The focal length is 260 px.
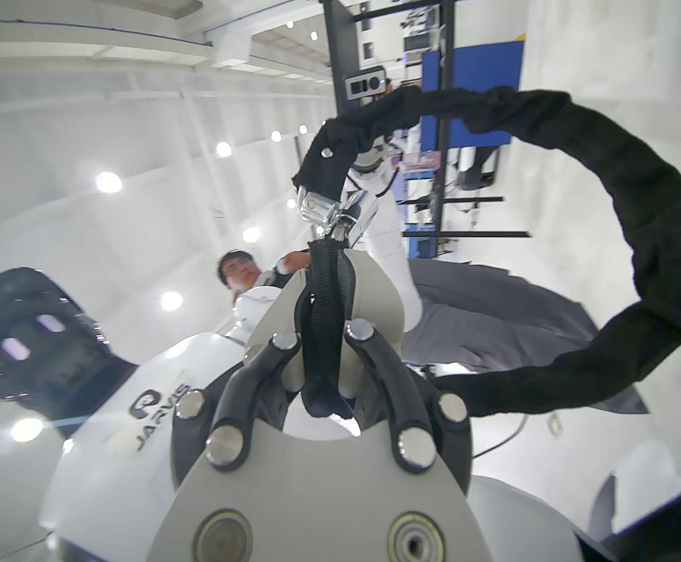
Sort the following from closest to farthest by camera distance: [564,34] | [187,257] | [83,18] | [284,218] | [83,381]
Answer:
[564,34]
[83,381]
[83,18]
[187,257]
[284,218]

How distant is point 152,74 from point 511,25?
13.863ft

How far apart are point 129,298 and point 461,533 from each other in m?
3.97

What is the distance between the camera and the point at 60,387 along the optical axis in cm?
31.8

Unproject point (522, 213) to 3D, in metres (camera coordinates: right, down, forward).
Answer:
(0.401, -0.112, 0.509)

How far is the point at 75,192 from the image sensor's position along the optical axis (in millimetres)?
2589

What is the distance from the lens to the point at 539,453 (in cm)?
143.3

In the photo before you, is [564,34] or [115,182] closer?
[564,34]

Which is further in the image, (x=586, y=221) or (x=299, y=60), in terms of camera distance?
(x=299, y=60)

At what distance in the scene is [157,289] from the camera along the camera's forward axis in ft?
11.15

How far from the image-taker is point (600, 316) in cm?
27.5

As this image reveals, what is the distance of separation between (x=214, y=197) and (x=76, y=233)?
1813mm

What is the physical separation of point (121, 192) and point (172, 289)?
53.30 inches

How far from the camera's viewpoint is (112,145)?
9.420 feet

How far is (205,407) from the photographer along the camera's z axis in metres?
0.07

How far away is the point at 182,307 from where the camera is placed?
3.67 metres

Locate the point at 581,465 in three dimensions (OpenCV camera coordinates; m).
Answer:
(1.293, 1.013, 1.136)
